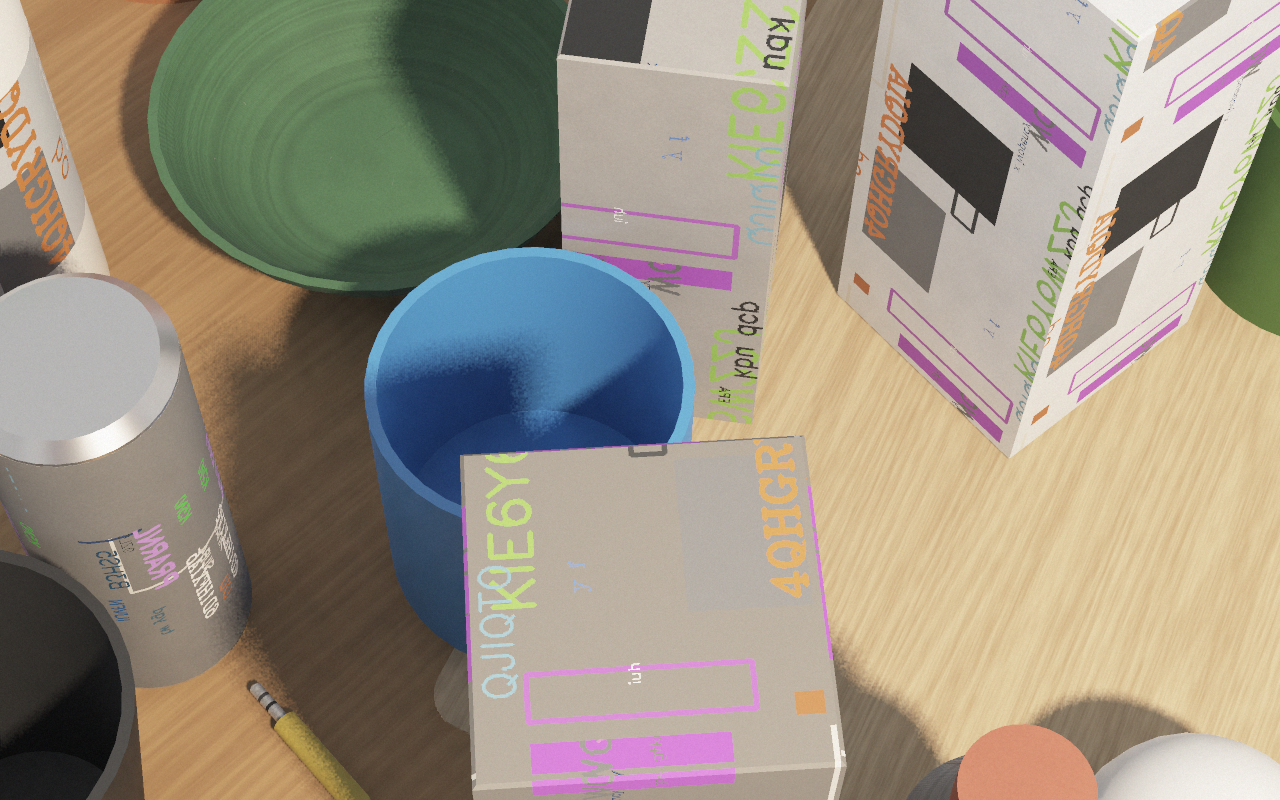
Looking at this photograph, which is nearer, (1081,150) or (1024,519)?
(1081,150)

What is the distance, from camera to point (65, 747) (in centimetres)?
61.0

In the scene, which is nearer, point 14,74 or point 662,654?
point 662,654

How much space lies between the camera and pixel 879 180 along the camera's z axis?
0.635 meters

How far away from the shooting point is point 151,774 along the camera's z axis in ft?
2.016

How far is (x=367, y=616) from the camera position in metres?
0.640

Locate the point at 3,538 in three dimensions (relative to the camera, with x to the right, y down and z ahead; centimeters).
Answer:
(-18.3, 4.0, 65.1)

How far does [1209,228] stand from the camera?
640 millimetres

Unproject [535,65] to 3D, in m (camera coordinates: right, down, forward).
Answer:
(-0.033, -0.106, 0.718)

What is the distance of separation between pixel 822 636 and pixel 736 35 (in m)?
0.179

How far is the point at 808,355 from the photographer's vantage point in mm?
685

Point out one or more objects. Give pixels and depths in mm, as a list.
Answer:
- bowl [361, 134]: 723 mm
- can [119, 470]: 525 mm

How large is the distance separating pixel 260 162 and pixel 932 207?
0.222m

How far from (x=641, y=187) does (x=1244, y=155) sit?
0.168m

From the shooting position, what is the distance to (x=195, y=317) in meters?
0.691

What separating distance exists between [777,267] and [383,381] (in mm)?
159

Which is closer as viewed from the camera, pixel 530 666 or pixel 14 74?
pixel 530 666

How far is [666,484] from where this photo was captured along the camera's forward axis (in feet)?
1.436
